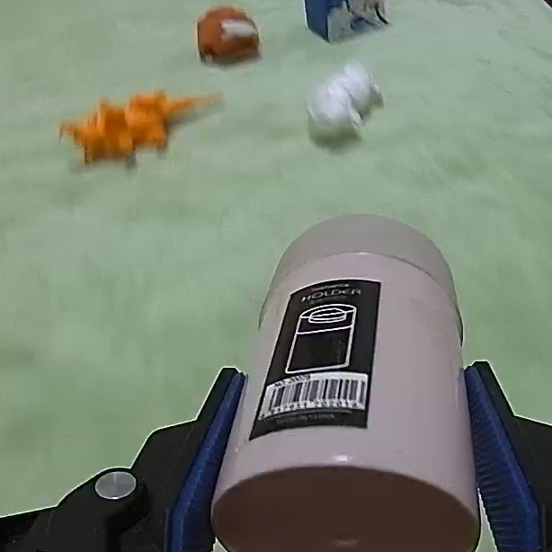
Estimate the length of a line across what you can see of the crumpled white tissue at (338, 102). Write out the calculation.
Actual span ≈ 4.3 cm
Edge pixels: (320, 84), (362, 126)
Span in pixels = √((362 − 320)² + (126 − 84)²) = 59 px
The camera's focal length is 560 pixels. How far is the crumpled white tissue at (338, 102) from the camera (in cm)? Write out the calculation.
Depth = focal length × actual span ÷ span in pixels = 560 × 4.3 ÷ 59 = 40.8 cm
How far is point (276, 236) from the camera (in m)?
0.318
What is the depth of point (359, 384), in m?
0.088
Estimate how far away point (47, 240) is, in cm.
30.2
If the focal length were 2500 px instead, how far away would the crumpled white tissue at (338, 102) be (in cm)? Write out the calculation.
Depth = focal length × actual span ÷ span in pixels = 2500 × 4.3 ÷ 59 = 182.2 cm
